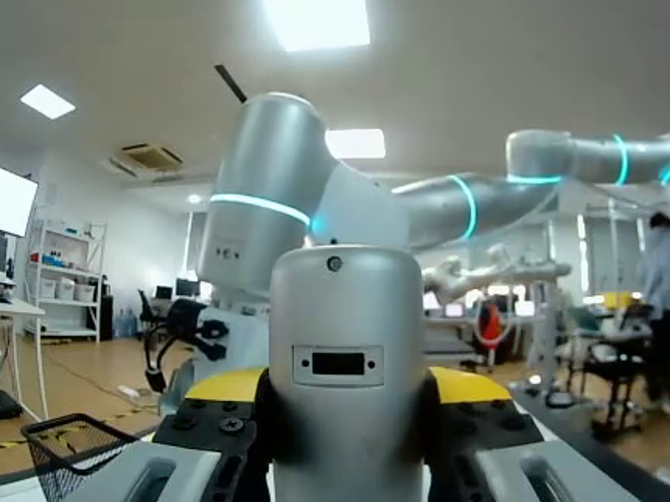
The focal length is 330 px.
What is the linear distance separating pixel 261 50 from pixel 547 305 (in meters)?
2.75

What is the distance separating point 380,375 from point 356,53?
2.42m

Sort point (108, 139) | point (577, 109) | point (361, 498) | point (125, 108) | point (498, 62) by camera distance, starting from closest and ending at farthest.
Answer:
point (361, 498) → point (498, 62) → point (577, 109) → point (125, 108) → point (108, 139)

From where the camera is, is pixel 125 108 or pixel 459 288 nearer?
pixel 459 288

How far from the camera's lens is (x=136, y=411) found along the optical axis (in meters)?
1.93

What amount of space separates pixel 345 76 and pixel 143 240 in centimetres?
454.2

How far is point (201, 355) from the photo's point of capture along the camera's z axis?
0.838 feet

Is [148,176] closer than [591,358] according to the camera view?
No

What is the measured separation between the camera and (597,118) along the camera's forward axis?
2252 millimetres

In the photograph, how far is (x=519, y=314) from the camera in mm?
4152

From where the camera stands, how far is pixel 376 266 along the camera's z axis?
8.8 cm

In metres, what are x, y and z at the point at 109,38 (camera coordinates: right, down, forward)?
(-1.708, -1.516, 1.616)

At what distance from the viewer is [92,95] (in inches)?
89.19

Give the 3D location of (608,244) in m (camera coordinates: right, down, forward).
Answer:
(3.930, -0.014, 3.553)

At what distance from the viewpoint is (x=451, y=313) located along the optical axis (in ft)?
15.78

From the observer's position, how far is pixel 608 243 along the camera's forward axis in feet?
11.67

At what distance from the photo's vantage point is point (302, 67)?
220.6 centimetres

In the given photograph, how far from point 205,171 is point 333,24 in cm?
320.3

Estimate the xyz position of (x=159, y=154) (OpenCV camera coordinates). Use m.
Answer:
(-2.268, -1.189, 3.664)

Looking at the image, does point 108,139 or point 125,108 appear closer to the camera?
point 125,108

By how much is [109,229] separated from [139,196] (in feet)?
2.83

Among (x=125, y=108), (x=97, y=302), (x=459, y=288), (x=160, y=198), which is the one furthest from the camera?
(x=160, y=198)

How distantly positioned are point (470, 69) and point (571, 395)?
8.082 ft
